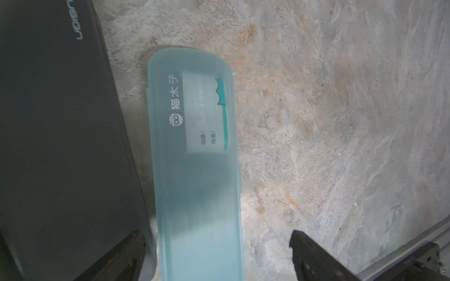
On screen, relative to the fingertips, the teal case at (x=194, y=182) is higher.
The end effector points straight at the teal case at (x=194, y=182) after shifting 2.1 centimeters to the left and 0.2 centimeters up.
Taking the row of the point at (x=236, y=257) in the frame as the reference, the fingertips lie above it.
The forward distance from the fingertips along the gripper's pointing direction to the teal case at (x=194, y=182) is 4.4 centimeters.
